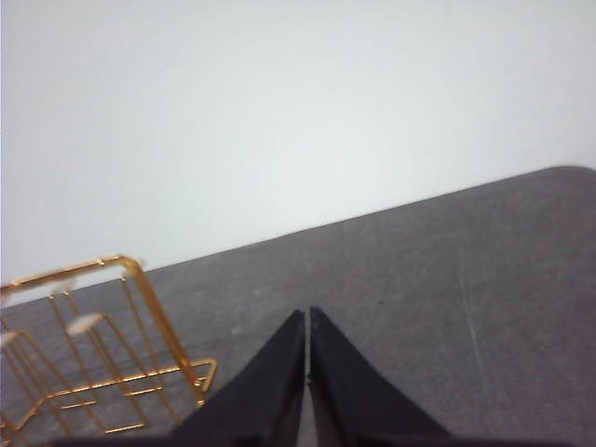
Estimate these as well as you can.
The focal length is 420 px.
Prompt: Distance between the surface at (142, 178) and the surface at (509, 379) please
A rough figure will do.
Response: about 63 cm

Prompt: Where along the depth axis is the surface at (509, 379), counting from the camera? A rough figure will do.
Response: about 34 cm

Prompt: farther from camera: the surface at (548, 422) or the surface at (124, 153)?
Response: the surface at (124, 153)

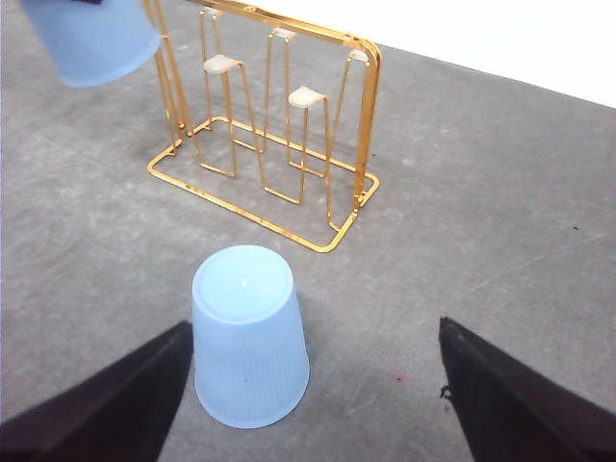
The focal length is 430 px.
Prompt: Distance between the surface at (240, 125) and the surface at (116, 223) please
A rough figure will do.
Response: about 19 cm

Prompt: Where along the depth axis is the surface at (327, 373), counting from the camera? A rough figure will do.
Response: about 32 cm

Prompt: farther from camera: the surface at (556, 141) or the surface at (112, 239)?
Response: the surface at (556, 141)

